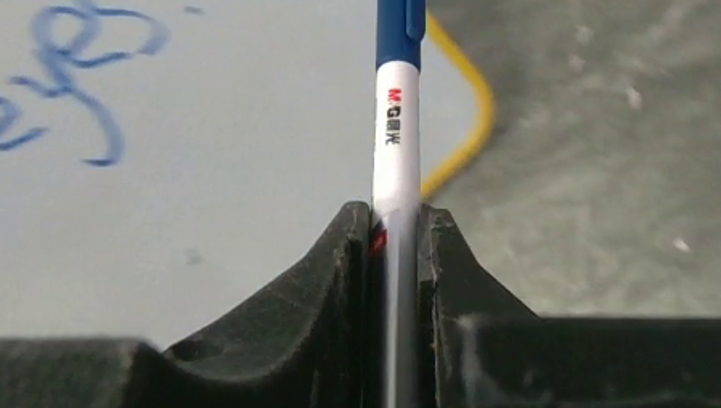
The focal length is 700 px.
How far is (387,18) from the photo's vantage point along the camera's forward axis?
17.0 cm

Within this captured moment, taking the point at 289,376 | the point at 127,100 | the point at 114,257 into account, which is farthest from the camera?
the point at 114,257

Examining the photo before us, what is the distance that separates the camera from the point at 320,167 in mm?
286

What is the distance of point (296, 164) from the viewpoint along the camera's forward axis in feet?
0.93

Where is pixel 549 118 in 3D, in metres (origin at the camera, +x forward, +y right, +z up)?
(0.309, 0.086, 0.039)

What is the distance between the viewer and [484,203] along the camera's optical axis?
0.31 meters

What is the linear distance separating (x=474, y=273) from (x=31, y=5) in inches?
8.08

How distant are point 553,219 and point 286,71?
0.13m

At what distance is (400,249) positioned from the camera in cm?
13.4

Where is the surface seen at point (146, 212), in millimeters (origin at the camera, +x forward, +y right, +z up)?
(283, -83, -3)

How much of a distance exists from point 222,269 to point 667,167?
0.19m

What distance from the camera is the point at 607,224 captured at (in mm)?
289

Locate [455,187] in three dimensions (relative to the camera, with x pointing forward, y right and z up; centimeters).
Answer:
(32.2, 4.4, 0.8)

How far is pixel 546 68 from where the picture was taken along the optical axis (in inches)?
12.38

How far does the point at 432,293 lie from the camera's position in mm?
100

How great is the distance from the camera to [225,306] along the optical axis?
1.006 ft

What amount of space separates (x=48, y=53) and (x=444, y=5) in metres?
0.18

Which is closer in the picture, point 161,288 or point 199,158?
point 199,158

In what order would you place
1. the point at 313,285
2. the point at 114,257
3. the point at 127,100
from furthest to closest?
the point at 114,257
the point at 127,100
the point at 313,285

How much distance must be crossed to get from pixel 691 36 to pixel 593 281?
0.381 feet

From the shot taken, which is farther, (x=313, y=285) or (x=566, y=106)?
(x=566, y=106)

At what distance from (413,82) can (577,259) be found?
0.16m

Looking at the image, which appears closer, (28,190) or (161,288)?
(28,190)
